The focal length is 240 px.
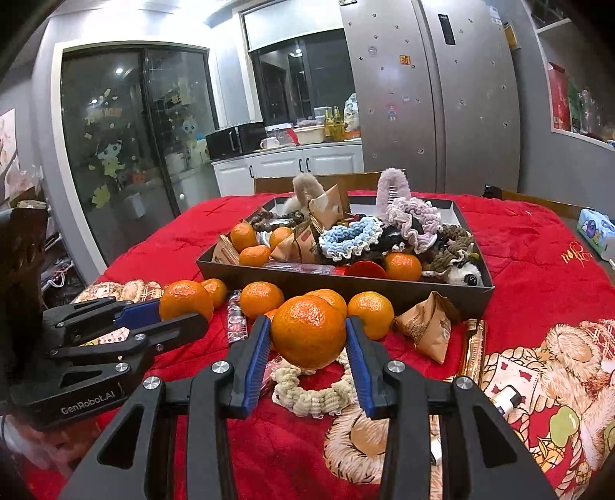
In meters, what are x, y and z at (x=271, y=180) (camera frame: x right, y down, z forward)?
(-0.113, -0.262, 0.731)

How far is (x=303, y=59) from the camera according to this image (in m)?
1.507

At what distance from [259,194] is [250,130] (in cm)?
148.4

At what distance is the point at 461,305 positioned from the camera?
0.541ft

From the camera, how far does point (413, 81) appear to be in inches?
31.24

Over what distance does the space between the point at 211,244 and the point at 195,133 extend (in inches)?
77.21

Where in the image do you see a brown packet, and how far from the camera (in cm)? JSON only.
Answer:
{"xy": [426, 326], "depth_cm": 14.7}

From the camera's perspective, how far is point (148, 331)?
0.368 ft

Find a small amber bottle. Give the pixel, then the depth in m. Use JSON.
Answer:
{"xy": [474, 345], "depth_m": 0.142}

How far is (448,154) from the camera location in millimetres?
930

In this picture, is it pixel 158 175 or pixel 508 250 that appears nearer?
pixel 508 250

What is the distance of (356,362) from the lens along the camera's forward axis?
0.290 feet

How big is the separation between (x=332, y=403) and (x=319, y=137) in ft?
5.720

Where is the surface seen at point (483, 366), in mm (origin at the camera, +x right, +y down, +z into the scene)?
(131, 78, 126)

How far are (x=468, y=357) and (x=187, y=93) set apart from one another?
242.8cm

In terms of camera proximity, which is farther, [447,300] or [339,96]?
[339,96]

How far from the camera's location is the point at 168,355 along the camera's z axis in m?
0.189

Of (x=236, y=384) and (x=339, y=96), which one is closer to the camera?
(x=236, y=384)

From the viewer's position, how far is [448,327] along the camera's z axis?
153 mm

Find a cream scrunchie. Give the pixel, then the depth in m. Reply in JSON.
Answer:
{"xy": [311, 396], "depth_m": 0.134}
